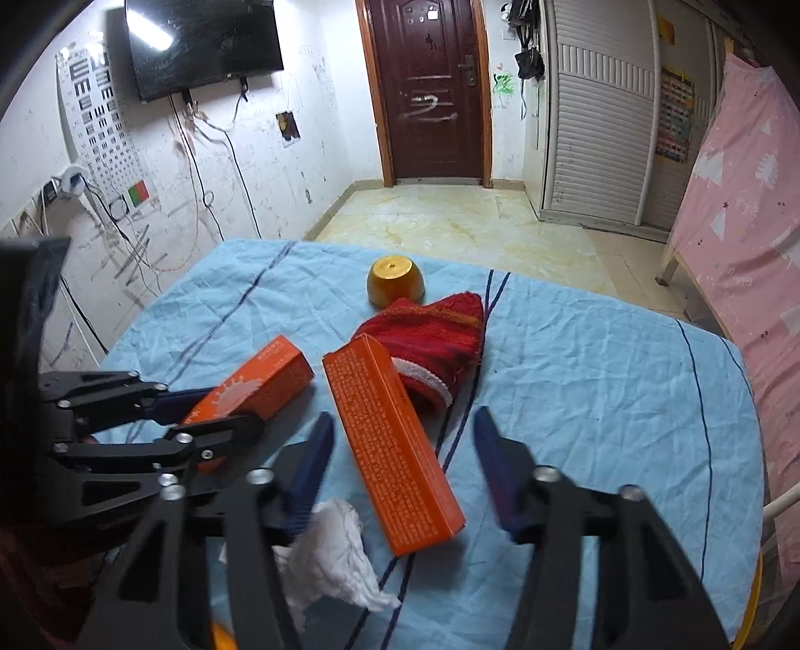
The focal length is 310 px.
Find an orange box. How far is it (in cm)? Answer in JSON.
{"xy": [412, 497], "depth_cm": 10.0}
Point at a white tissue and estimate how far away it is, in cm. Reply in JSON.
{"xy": [326, 560], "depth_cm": 8.2}
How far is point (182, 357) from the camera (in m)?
0.203
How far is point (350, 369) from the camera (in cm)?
12.8
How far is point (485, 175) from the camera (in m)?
2.166
